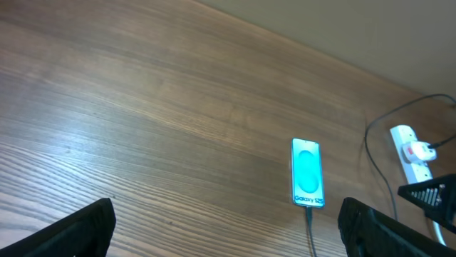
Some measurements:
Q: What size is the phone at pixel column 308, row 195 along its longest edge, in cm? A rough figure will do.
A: 14 cm
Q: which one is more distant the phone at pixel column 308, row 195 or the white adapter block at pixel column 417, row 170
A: the white adapter block
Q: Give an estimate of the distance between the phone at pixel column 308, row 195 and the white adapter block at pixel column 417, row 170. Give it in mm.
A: 315 mm
